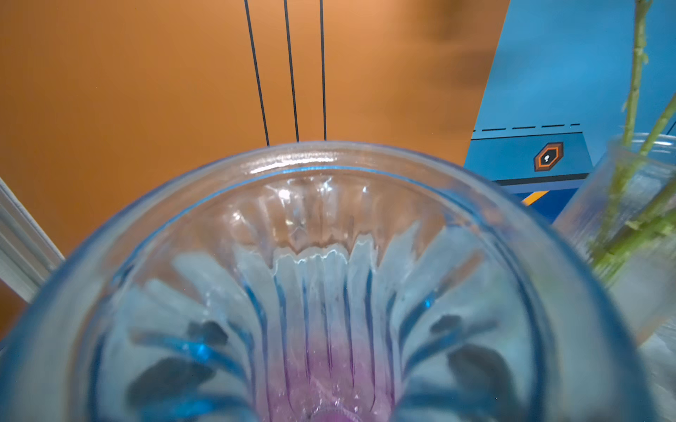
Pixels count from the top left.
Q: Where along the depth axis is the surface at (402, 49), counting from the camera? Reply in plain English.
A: 10.4 inches or so.
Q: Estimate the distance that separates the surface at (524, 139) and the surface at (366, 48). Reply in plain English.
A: Straight line: 10.3 inches.
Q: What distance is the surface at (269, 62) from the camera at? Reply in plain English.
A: Maybe 10.1 inches.
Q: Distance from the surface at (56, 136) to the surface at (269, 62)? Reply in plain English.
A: I'd say 10.1 inches.
